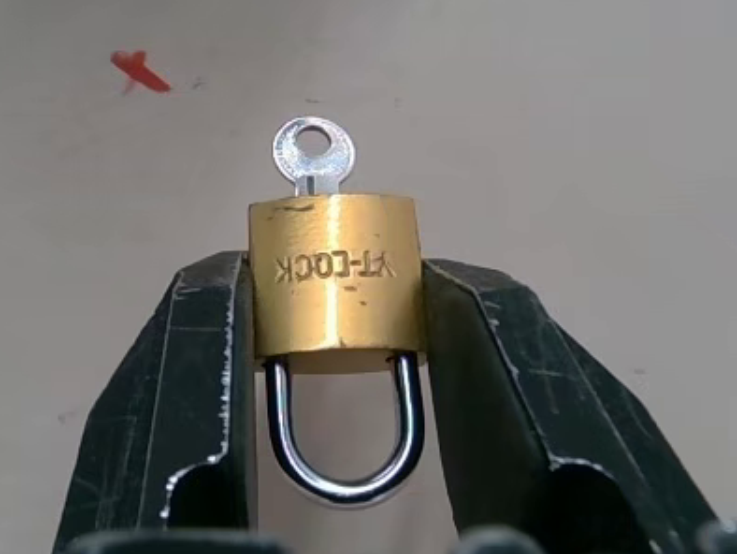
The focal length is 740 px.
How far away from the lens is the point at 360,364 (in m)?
0.097

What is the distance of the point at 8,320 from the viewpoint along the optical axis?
0.124 metres

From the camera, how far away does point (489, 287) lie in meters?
0.087

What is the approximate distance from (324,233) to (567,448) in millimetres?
42

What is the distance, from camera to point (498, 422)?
0.072m

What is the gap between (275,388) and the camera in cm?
9.4

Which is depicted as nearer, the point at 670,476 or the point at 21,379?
the point at 670,476

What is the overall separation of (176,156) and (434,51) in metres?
0.065

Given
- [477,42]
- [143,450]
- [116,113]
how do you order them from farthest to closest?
[477,42] > [116,113] > [143,450]

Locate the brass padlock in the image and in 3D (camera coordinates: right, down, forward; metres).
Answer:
(337, 277), at (-0.004, 0.000, 0.093)

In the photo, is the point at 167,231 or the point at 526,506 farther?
the point at 167,231

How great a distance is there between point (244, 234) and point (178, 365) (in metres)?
0.072

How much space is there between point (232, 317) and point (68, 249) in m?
0.067

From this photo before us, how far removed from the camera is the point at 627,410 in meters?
0.072

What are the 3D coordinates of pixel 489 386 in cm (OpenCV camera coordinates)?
(1.2, 1.1, 7.5)

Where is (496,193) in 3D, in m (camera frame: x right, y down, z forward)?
(0.026, -0.017, 0.154)

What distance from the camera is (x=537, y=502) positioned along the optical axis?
6.7 centimetres

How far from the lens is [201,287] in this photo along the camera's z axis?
8.6cm

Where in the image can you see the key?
(313, 156)
